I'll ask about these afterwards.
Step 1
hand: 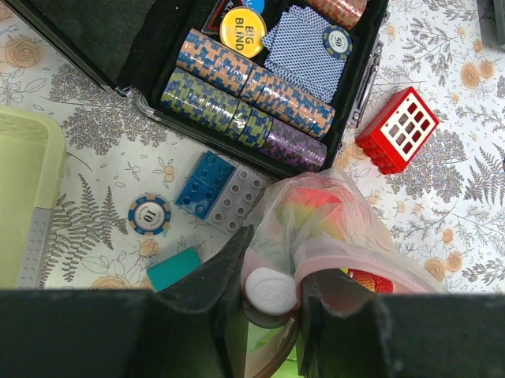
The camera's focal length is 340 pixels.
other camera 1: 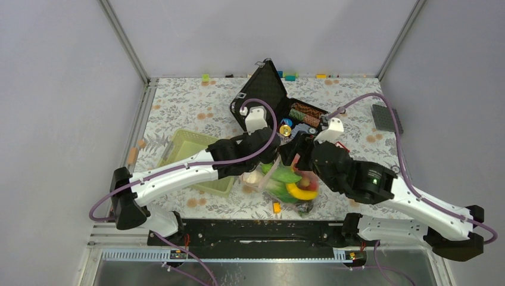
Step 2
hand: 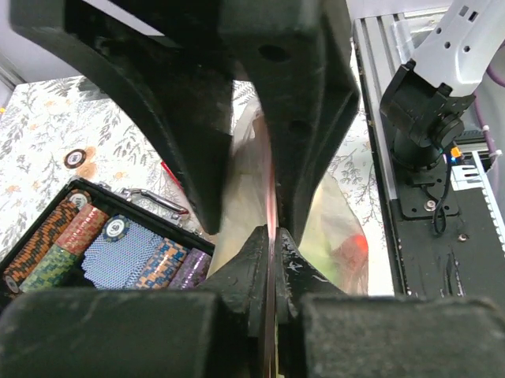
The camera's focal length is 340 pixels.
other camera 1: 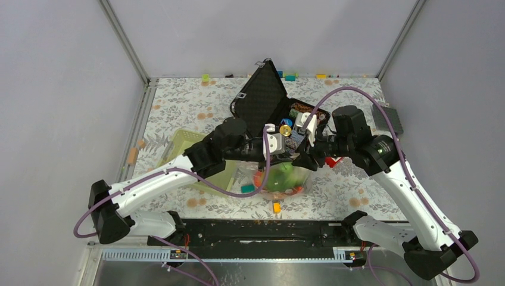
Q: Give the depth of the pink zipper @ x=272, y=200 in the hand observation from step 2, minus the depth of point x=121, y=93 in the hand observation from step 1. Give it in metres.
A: -0.162 m
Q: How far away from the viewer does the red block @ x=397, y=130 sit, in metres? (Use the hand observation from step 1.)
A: Roughly 0.406 m
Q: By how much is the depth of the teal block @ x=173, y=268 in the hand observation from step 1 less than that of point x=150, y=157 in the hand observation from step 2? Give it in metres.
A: 0.236 m
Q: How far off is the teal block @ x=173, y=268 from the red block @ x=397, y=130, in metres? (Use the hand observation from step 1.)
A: Roughly 0.305 m
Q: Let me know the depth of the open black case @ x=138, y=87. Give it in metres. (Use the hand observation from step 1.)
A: Roughly 0.311 m
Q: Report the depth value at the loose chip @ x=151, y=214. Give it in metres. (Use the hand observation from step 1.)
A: Roughly 0.344 m
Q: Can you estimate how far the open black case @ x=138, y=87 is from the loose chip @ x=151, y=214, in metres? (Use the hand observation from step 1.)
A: Roughly 0.121 m
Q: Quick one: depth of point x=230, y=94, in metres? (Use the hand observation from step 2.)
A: Roughly 0.164 m
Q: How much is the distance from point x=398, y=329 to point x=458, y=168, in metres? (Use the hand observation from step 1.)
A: Roughly 0.533 m
